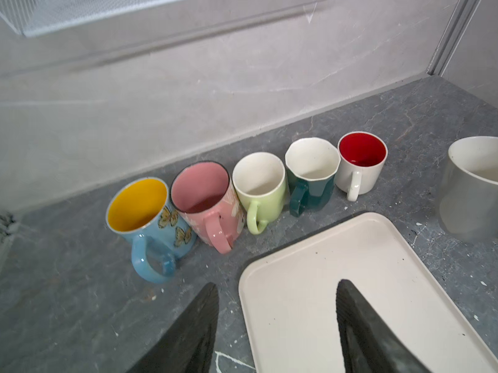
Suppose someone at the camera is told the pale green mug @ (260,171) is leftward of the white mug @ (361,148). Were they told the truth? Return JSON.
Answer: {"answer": "yes"}
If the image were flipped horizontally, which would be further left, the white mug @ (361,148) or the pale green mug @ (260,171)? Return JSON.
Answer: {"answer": "the white mug"}
